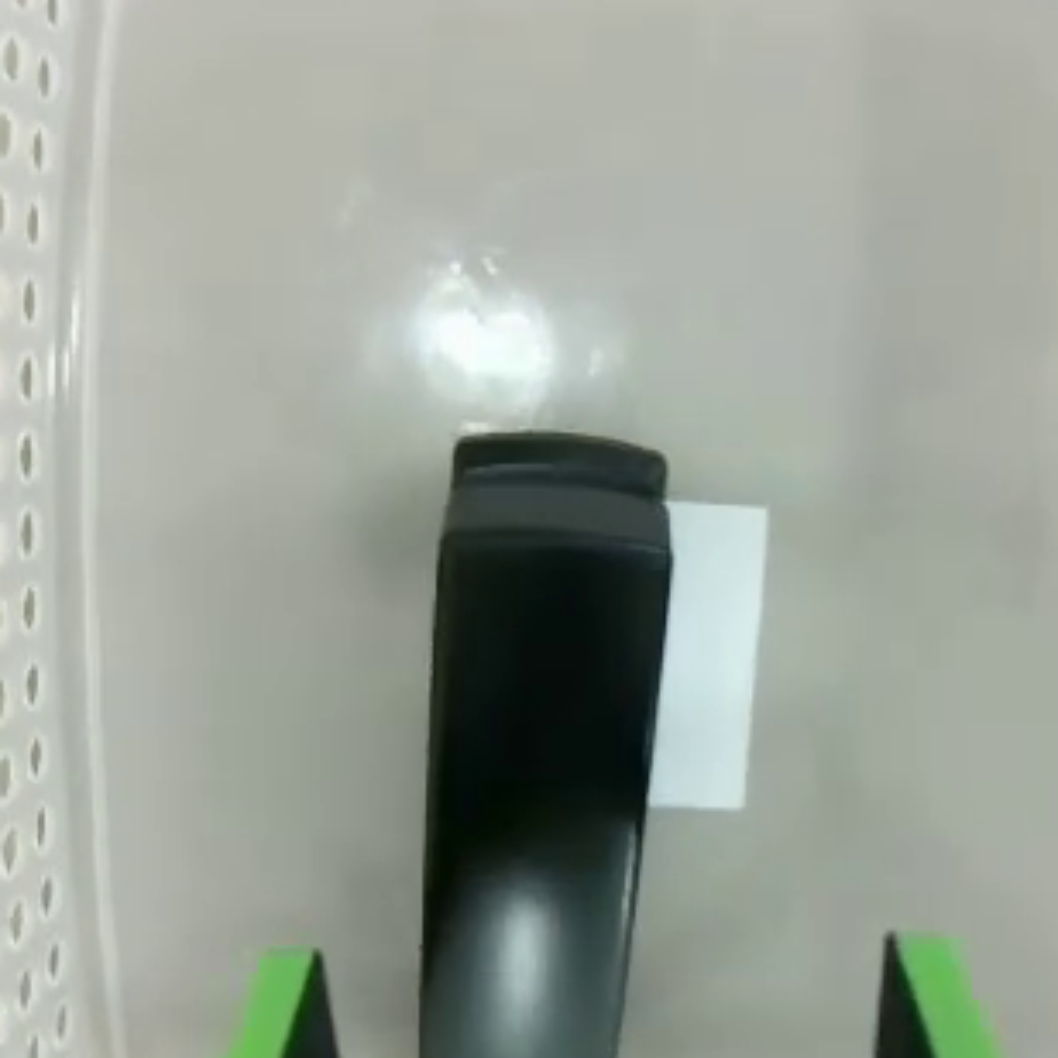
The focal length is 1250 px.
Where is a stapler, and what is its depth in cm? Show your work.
Location: (544, 826)
Endpoints: (427, 816), (639, 836)
Size in the image = √((639 − 427)² + (836 − 816)²) = 213 px
Actual size ≈ 2.7 cm
Depth = focal length × actual size / size in the image = 1250 × 2.7 / 213 = 15.8 cm
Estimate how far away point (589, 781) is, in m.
0.152
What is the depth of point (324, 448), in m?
0.193
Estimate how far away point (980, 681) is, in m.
0.204
